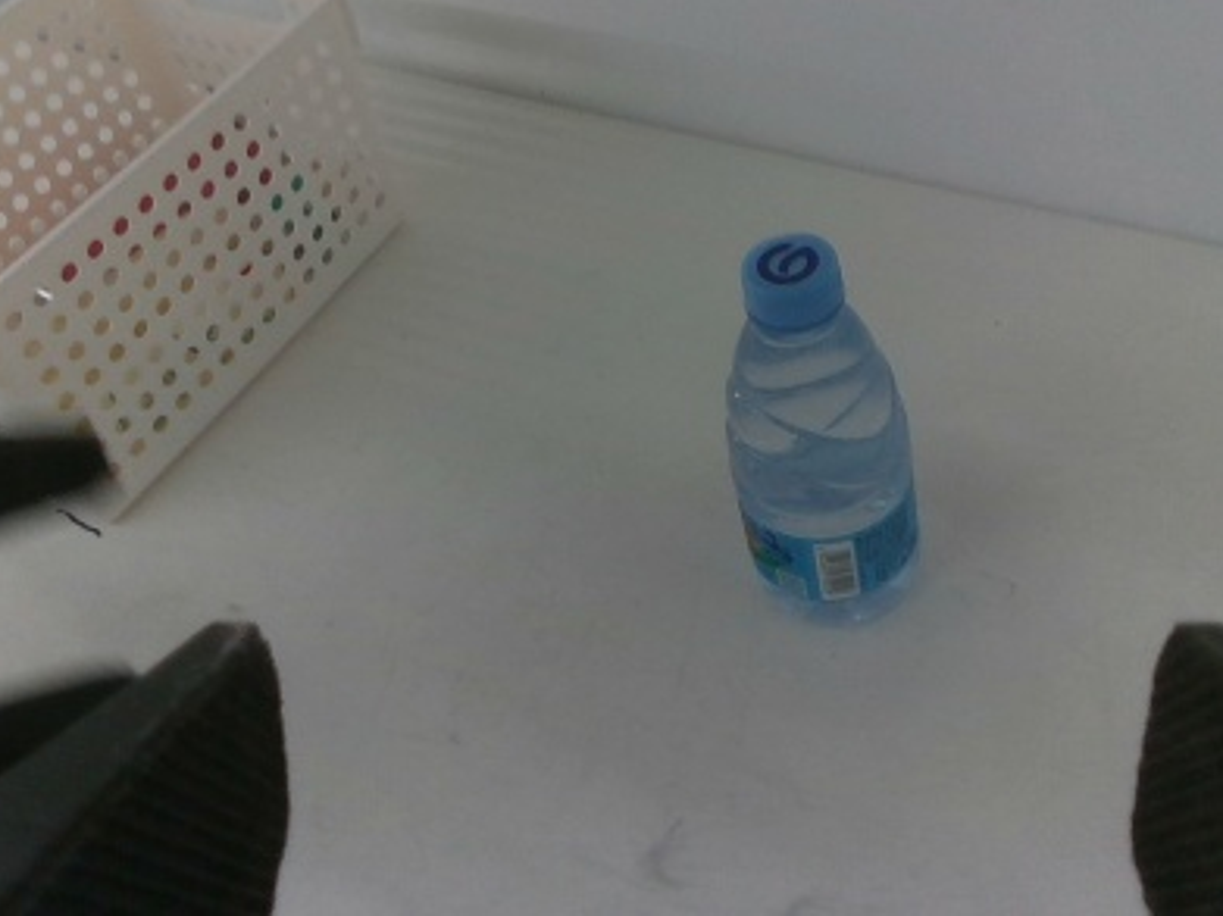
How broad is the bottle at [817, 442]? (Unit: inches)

Approx. 2.3 in

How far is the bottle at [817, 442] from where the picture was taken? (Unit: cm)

Approx. 46.5 cm

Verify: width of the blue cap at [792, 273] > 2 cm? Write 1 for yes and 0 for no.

1

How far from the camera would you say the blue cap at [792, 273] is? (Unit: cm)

Approx. 44.7 cm

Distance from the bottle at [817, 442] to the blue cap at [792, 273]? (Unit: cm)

Approx. 5.8 cm

